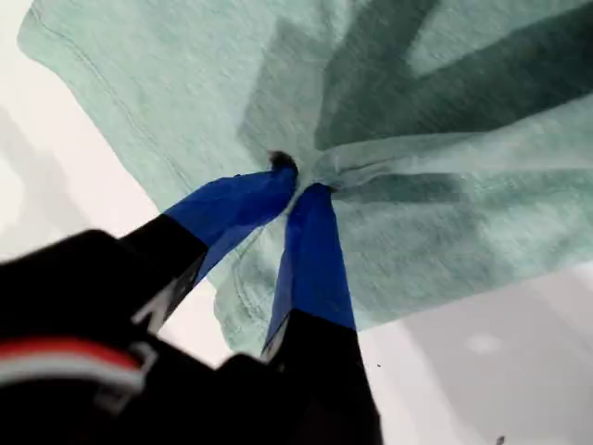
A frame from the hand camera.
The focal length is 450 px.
Next: the point at <29, 216> or the point at <87, 152>, which is closer to the camera? Tell me briefly.
Looks like the point at <87, 152>.

Of the point at <32, 215> and the point at <452, 405>, which sits deeper in the scene? Answer in a sentence.
I'd go with the point at <32, 215>.

the point at <497, 420> or the point at <120, 210> nearer to camera
Answer in a sentence.
The closer one is the point at <497, 420>.

what is distance between the point at <32, 215> and the point at <452, 405>
Tell me briefly.
roughly 331 mm

I'd like the distance from the camera to the point at <461, 423>. Answer in a sentence.
It's 225 mm away.

Compute the norm of the vector from the point at <461, 423> to the point at <497, 420>. Tell me briefly.
About 18 mm.

